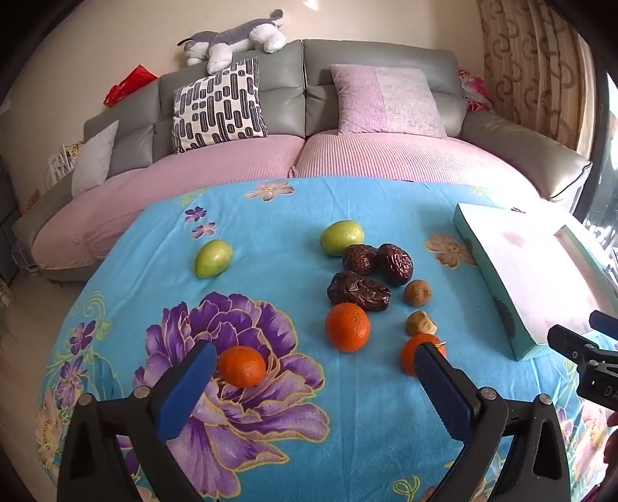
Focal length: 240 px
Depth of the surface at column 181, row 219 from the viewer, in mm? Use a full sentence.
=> The surface at column 181, row 219 is at a depth of 351 millimetres.
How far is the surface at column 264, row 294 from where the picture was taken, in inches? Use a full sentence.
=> The surface at column 264, row 294 is at a depth of 9.1 inches.
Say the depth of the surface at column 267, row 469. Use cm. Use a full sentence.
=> The z-distance from the camera to the surface at column 267, row 469 is 11.6 centimetres.
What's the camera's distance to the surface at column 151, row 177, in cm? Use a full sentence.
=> Seen from the camera, the surface at column 151, row 177 lies at a depth of 59.6 centimetres.
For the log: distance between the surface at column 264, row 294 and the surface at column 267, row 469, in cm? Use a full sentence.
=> Going straight from the surface at column 264, row 294 to the surface at column 267, row 469 covers 16.1 centimetres.
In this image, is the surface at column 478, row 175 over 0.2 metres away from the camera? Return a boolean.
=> true
